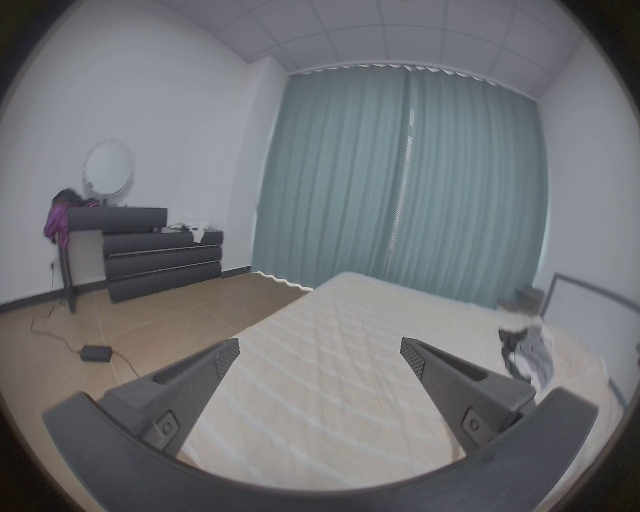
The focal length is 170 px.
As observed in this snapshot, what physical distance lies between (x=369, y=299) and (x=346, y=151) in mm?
1492

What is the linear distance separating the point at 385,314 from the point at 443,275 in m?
1.03

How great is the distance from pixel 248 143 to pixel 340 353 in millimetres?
2161

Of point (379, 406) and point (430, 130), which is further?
point (430, 130)

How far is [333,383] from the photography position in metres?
0.38

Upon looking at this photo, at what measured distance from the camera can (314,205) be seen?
6.031ft

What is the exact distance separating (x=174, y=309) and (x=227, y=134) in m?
1.78

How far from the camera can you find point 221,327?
3.581ft

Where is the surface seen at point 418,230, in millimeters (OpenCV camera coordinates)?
(914, -234, 1463)

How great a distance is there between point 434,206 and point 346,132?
46.30 inches

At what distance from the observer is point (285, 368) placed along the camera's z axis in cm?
40.2

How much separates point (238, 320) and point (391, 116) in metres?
2.36

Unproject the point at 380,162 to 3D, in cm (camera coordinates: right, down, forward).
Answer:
(59.3, -91.3, 151.5)

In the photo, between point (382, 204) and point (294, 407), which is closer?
point (294, 407)

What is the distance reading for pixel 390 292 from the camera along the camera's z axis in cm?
114.2

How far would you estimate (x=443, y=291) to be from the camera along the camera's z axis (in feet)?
4.65

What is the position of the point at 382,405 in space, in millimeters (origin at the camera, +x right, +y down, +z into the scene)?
(147, 349, 309)

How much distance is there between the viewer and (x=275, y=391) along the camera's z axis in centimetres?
32.6

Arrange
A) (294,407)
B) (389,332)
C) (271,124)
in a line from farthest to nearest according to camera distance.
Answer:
(271,124) > (389,332) > (294,407)

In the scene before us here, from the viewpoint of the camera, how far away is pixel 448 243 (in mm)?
1360

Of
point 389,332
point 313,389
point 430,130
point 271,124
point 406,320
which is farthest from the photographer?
point 271,124

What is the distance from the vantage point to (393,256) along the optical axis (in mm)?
1579

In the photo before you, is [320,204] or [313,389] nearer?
[313,389]
